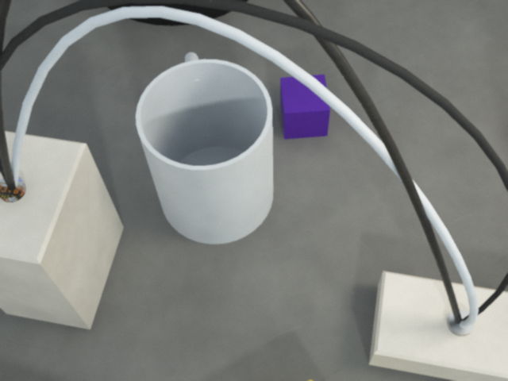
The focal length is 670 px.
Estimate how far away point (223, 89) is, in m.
0.490
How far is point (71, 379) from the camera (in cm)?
46.9
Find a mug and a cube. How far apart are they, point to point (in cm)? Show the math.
Mug: at (205, 133), depth ~ 54.1 cm
Cube: at (302, 109), depth ~ 53.4 cm
Difference across the image ~ 8.0 cm
Depth difference = 54.1 - 53.4 = 0.7 cm
Total distance = sqrt(difference across the image**2 + depth difference**2) = sqrt(8.0**2 + 0.7**2) = 8.0 cm
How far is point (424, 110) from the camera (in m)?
0.574
